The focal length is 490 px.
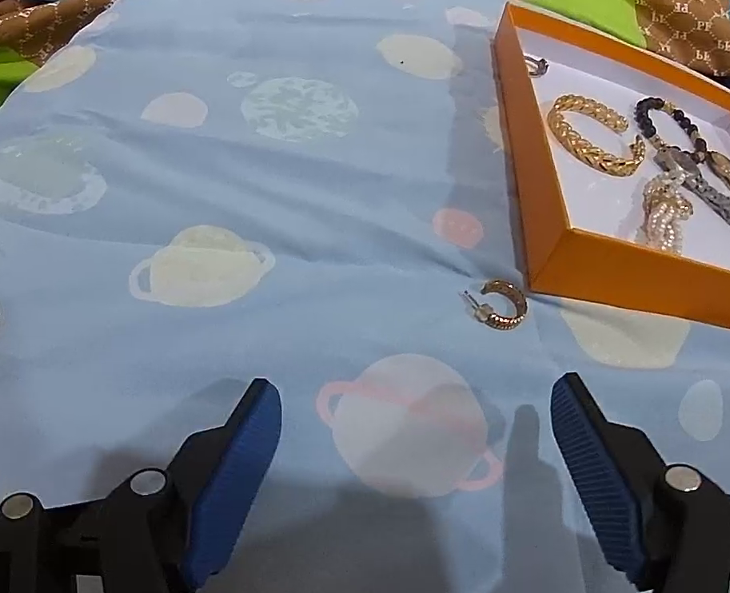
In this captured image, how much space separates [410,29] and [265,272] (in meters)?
0.203

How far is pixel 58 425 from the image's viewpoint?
111 mm

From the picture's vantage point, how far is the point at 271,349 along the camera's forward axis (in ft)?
0.448

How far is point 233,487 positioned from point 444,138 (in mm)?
170

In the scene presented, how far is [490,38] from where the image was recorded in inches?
11.13

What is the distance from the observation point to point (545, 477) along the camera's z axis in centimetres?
12.6

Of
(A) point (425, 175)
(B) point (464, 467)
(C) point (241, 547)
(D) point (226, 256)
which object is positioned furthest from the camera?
(A) point (425, 175)

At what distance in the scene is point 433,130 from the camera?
0.682 ft

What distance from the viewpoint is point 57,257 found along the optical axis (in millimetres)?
139

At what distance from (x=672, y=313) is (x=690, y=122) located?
190 mm

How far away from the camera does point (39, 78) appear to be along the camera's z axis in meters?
0.190

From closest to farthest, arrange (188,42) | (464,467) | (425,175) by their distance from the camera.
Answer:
(464,467) < (425,175) < (188,42)

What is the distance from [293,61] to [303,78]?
17mm

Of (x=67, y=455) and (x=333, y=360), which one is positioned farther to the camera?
(x=333, y=360)

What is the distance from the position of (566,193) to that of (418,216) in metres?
0.074

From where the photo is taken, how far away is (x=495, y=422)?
134mm

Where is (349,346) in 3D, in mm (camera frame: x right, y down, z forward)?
(-5, 14, 142)

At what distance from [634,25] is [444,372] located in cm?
48.9

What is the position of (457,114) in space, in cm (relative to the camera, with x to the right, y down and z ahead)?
(4.3, -8.6, 21.9)

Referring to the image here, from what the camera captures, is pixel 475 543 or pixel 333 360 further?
pixel 333 360

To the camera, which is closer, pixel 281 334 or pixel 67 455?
pixel 67 455

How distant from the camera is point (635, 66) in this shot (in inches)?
10.72

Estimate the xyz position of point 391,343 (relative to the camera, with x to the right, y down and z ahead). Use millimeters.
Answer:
(8, 14, 145)
